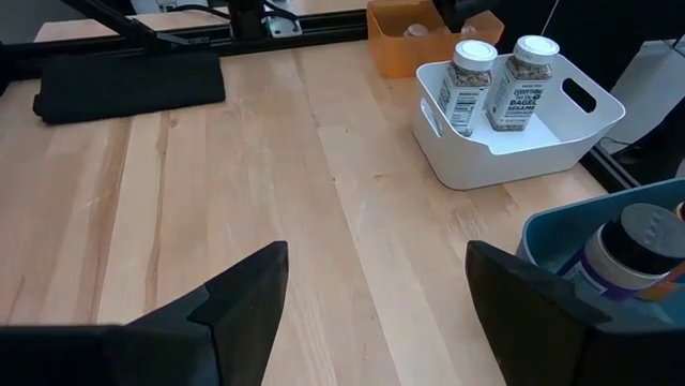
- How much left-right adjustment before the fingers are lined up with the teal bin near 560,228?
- It comes to 6.8 inches to the right.
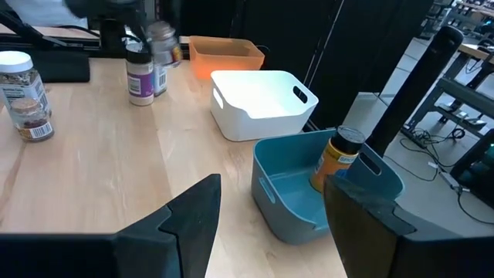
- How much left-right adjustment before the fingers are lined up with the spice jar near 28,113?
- It comes to 12.6 inches to the left.
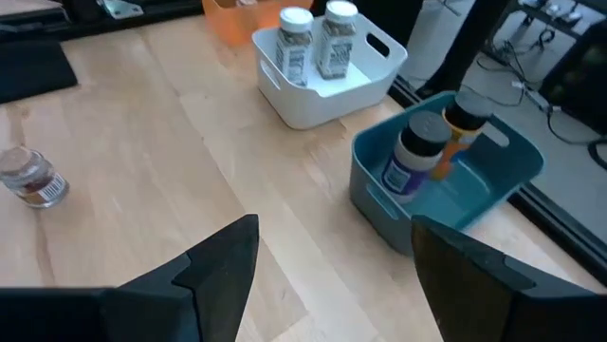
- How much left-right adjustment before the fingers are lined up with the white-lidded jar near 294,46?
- It comes to 1.1 inches to the left.
